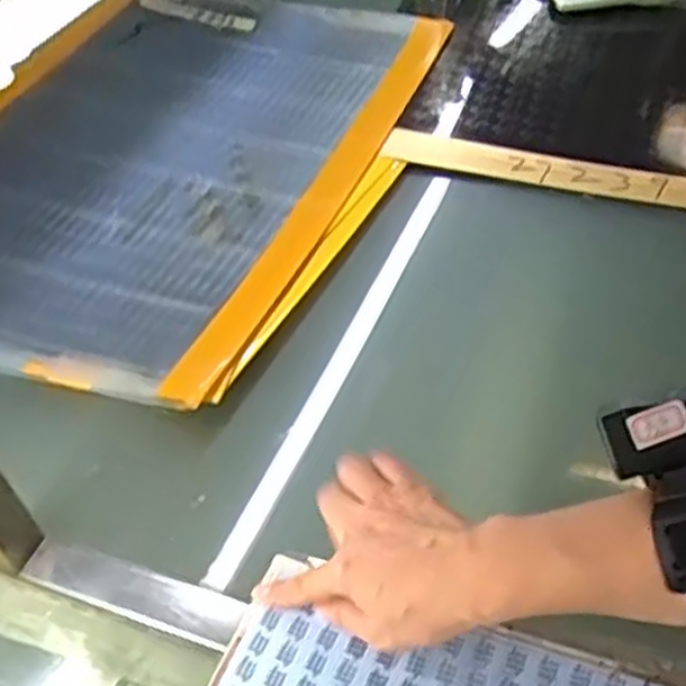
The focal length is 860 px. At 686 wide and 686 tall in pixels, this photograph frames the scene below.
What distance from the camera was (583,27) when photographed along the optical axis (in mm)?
970

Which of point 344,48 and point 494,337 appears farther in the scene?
point 344,48

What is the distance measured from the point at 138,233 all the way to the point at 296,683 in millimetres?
421

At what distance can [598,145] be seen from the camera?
89.0cm

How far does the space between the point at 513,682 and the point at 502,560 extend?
0.332ft

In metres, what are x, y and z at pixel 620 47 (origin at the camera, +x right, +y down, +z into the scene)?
(0.311, -0.328, 0.961)

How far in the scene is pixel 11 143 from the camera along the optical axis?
851 mm

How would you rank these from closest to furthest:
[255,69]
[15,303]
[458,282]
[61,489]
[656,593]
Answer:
[656,593], [61,489], [15,303], [458,282], [255,69]

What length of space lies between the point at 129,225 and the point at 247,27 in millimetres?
349

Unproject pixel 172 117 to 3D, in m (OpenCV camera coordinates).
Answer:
(-0.160, -0.213, 0.864)

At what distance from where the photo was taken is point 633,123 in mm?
906

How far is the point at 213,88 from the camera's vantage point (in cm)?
90.7

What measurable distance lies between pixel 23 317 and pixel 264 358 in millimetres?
190

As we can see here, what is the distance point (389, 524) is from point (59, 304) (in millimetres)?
367

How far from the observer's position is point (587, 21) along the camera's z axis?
974 millimetres

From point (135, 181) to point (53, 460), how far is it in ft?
0.949

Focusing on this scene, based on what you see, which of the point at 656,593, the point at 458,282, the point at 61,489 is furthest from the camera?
the point at 458,282

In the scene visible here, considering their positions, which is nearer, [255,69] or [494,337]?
[494,337]

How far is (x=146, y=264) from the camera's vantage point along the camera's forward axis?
71.6 centimetres

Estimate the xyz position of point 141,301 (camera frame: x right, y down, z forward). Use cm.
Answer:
(-15.3, -3.0, 68.2)

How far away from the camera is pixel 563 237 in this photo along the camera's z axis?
76.0 cm

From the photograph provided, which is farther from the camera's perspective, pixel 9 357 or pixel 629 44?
pixel 629 44

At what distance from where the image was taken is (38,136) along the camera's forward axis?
0.857 metres
